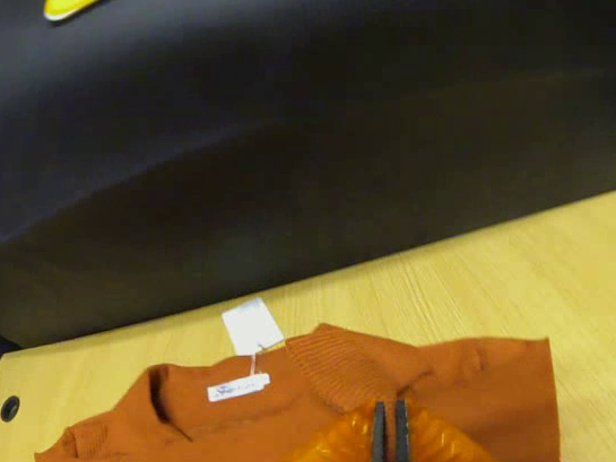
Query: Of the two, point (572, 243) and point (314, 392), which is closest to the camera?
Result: point (314, 392)
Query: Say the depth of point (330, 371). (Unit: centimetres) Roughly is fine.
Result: 22 cm
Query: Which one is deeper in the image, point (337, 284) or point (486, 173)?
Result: point (337, 284)
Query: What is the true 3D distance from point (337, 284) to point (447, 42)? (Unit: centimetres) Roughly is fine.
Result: 25 cm
